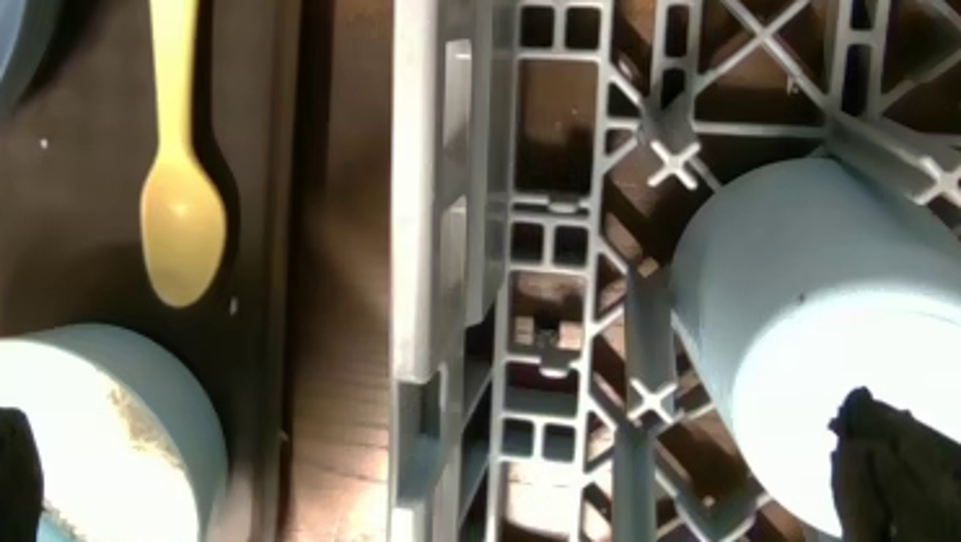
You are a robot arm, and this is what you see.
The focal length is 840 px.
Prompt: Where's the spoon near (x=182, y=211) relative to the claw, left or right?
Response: Left.

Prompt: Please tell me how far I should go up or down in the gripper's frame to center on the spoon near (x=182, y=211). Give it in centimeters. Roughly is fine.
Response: Down 7 centimetres.

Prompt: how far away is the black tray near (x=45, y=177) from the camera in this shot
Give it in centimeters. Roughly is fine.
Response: 32 centimetres.

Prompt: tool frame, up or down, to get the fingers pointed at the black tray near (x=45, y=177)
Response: Down.

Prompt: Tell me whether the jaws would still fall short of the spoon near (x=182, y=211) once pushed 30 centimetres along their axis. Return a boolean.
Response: False

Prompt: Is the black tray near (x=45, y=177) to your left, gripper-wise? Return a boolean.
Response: True

